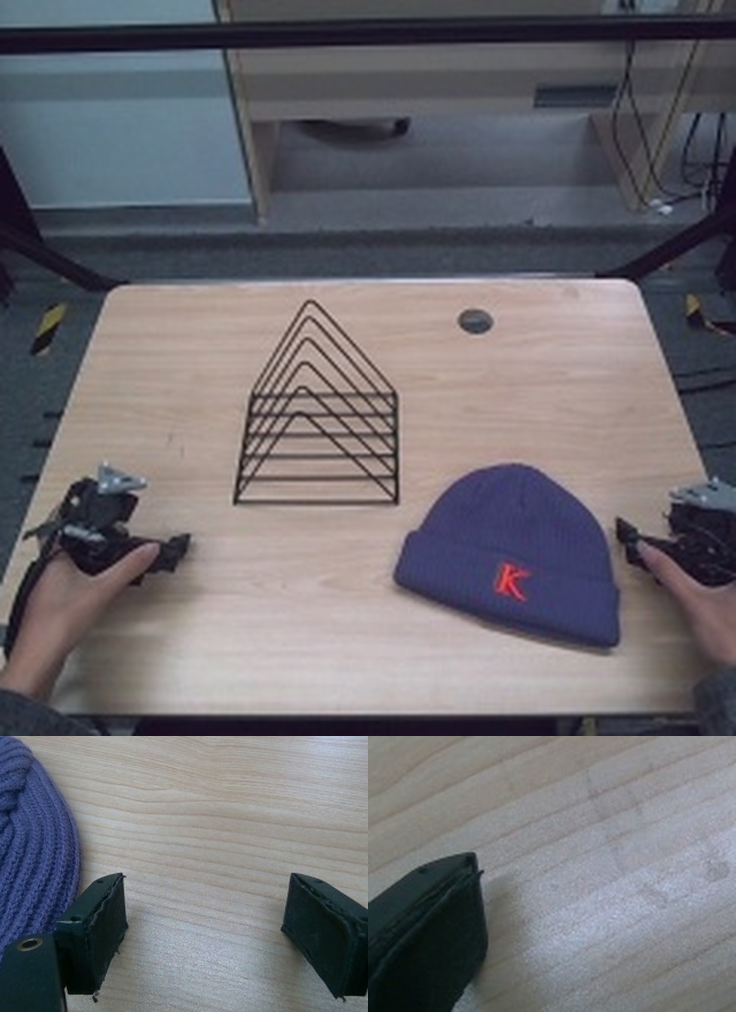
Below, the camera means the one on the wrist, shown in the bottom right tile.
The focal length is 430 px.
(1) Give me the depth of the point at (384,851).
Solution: That's 12.2 centimeters.
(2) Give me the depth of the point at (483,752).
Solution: That's 12.3 centimeters.
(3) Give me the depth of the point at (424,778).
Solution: That's 12.5 centimeters.
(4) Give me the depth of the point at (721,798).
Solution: That's 10.7 centimeters.
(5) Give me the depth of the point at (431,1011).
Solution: That's 7.8 centimeters.
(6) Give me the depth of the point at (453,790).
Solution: That's 12.2 centimeters.
